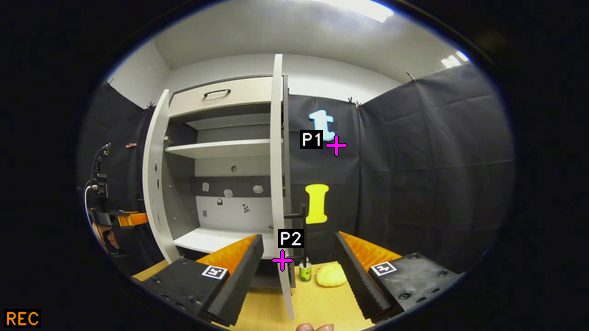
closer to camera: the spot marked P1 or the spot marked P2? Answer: The spot marked P2
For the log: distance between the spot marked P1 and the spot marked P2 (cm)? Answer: Approx. 106.2 cm
